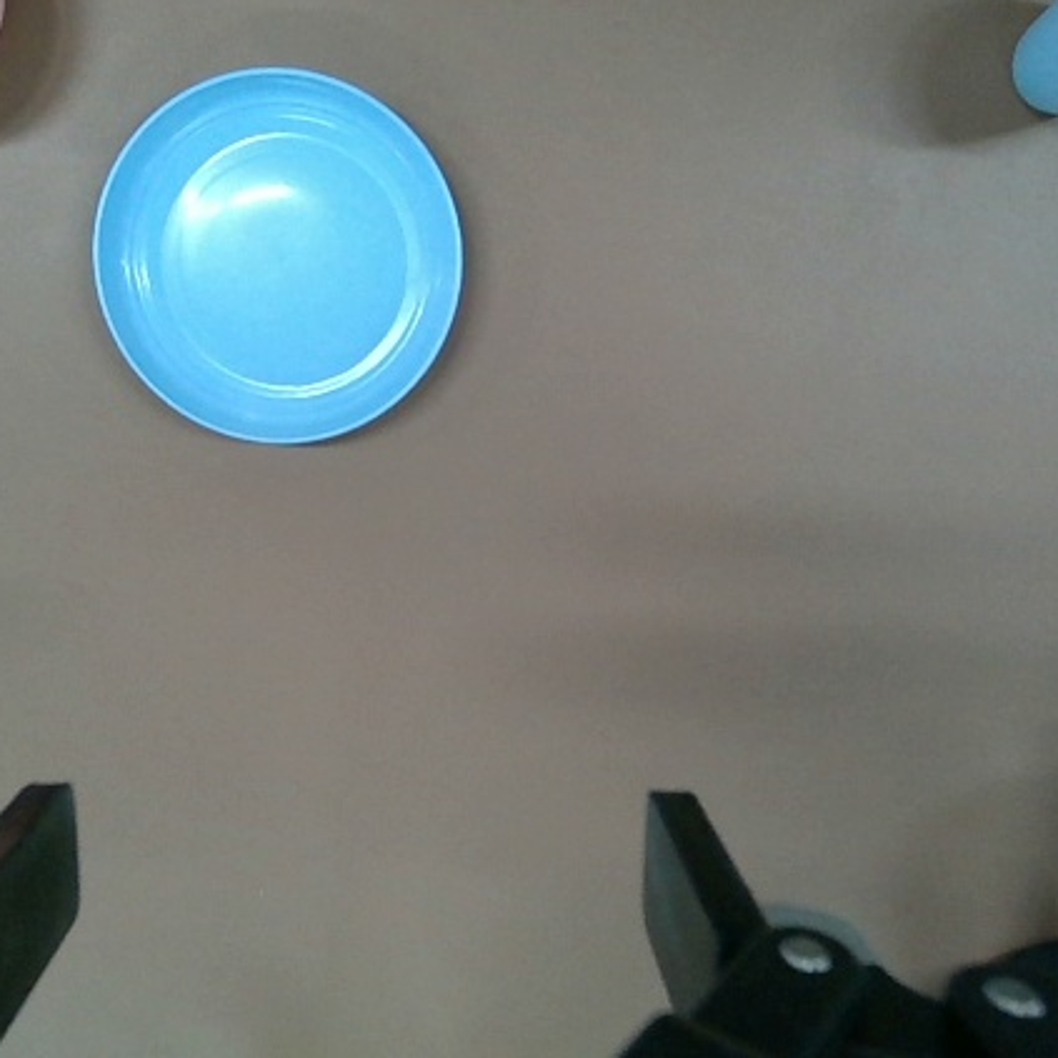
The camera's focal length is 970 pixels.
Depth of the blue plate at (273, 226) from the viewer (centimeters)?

53.3

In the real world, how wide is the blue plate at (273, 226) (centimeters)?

19.8

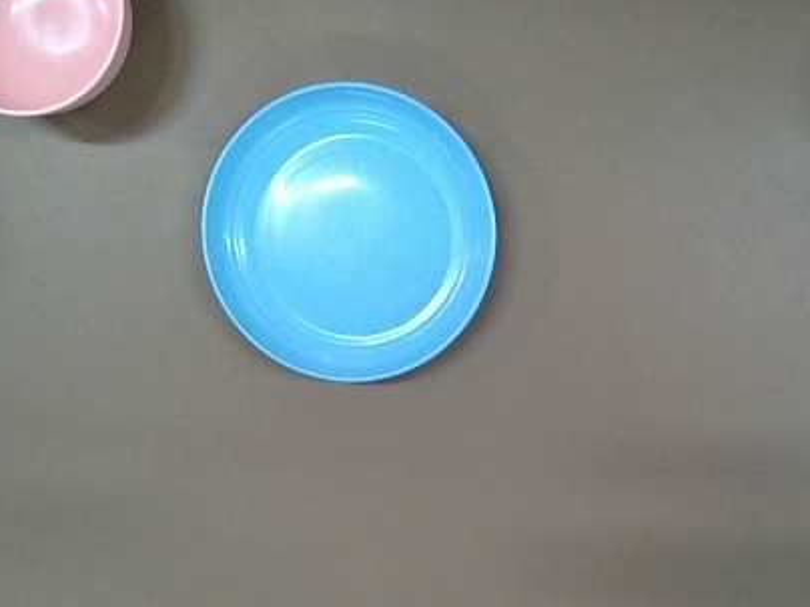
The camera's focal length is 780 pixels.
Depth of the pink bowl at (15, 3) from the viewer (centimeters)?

50.4

